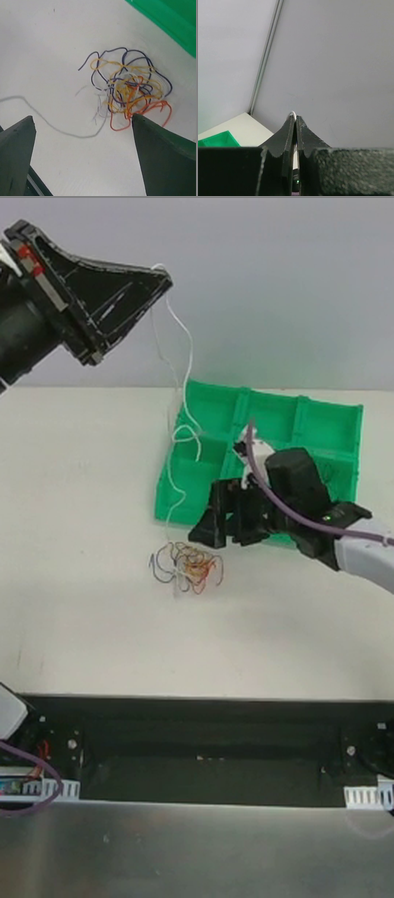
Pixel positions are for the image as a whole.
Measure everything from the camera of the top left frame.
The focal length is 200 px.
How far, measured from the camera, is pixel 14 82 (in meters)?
0.41

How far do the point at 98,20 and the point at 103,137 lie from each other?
179 millimetres

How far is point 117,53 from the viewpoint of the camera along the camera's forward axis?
295mm

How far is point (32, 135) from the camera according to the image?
13.9 centimetres

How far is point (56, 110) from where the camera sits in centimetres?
35.3

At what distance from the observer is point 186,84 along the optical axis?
0.25 metres

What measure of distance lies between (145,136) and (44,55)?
0.29m

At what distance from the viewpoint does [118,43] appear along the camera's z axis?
294 mm

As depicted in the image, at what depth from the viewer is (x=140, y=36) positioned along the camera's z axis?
0.911 ft

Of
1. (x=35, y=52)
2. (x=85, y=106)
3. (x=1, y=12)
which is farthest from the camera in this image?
(x=1, y=12)

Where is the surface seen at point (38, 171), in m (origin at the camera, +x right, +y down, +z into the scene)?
(-0.112, 0.138, 0.375)

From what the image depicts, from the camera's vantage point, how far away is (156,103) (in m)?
0.27

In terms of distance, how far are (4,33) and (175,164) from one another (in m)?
0.45

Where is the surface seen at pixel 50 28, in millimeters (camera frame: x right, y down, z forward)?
(-87, -126, 360)

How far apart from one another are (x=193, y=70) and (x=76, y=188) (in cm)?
25.0

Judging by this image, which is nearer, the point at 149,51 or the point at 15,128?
the point at 15,128

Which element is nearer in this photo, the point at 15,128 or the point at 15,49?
the point at 15,128

